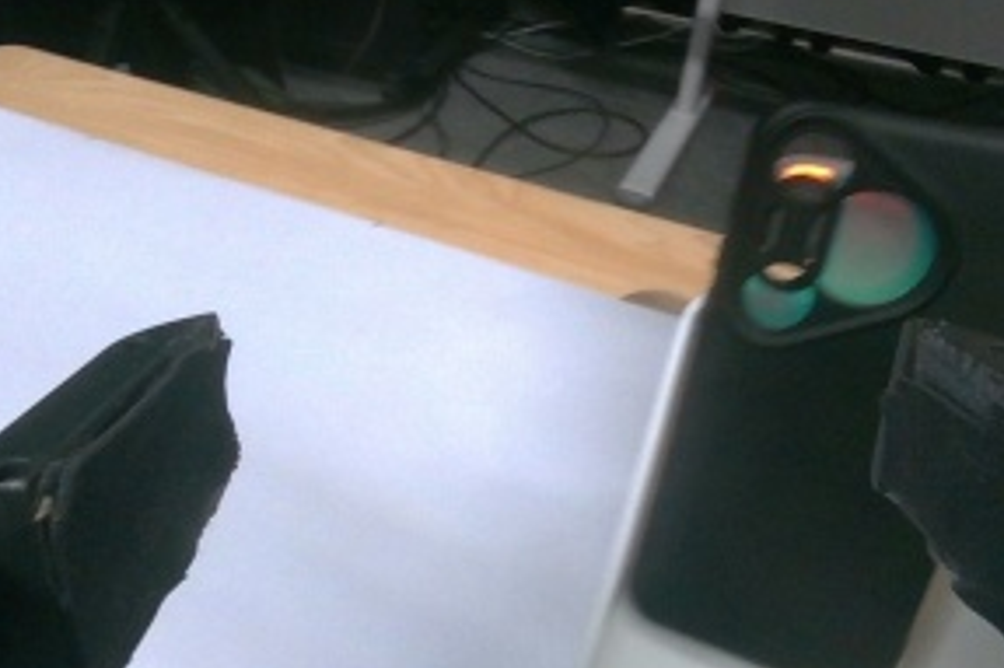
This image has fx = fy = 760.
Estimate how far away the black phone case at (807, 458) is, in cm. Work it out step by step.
Physical size ≈ 16.3 cm
Edges: (732, 653), (936, 124)
Size in pixels = sqrt((936 - 732)^2 + (653 - 124)^2) = 567 px
Depth = focal length * physical size / size in pixels = 760 * 16.3 / 567 = 21.8 cm
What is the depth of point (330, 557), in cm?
26.5
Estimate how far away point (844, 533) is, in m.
0.212
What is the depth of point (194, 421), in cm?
8.4
